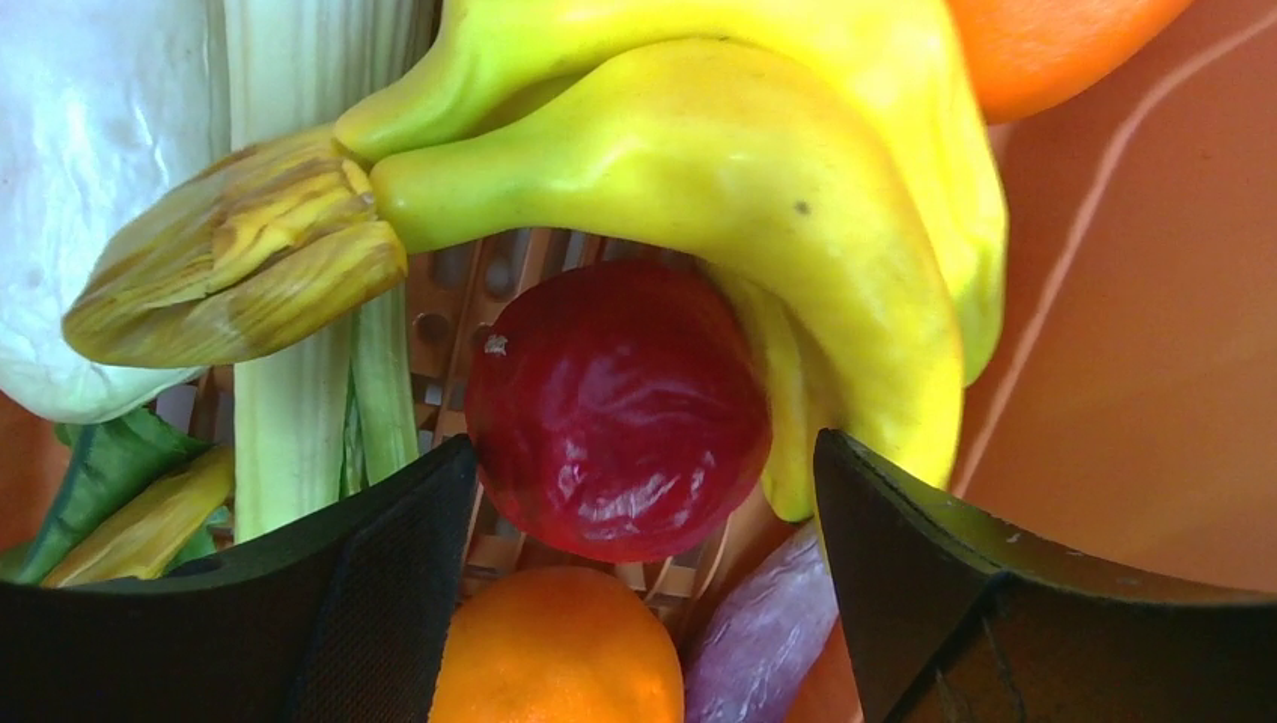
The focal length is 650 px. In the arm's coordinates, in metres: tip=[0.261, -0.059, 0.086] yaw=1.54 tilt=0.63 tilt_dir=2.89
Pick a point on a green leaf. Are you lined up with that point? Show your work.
Green leaf: at (130, 448)
Where the gripper would land if lowered vertically: (649, 446)
Error right in the image ~ -0.124 m
Error up in the image ~ -0.005 m
Image right, in the arm's axes = (cos(yaw), sin(yaw)) = (cos(1.54), sin(1.54)) = (0.031, 1.000)
Image up, in the arm's axes = (-sin(yaw), cos(yaw)) = (-1.000, 0.031)
Move = error right * image right + error up * image up = -0.124 * (0.031, 1.000) + (-0.005) * (-1.000, 0.031) = (0.001, -0.124) m
Goal = tip + move = (0.261, -0.059) + (0.001, -0.124) = (0.262, -0.183) m
Distance to move = sqrt(0.001**2 + (-0.124)**2) = 0.124 m
Lined up (within 0.02 m)? 0.124 >= 0.02, so no
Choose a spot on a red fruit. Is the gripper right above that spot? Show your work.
Red fruit: at (618, 422)
Where the gripper would land if lowered vertically: (649, 446)
Error right in the image ~ -0.009 m
Error up in the image ~ 0.014 m
Image right, in the arm's axes = (cos(yaw), sin(yaw)) = (cos(1.54), sin(1.54)) = (0.031, 1.000)
Image up, in the arm's axes = (-sin(yaw), cos(yaw)) = (-1.000, 0.031)
Move = error right * image right + error up * image up = -0.009 * (0.031, 1.000) + 0.014 * (-1.000, 0.031) = (-0.014, -0.009) m
Goal = tip + move = (0.261, -0.059) + (-0.014, -0.009) = (0.247, -0.068) m
Distance to move = sqrt((-0.014)**2 + (-0.009)**2) = 0.017 m
Lined up (within 0.02 m)? 0.017 < 0.02, so yes
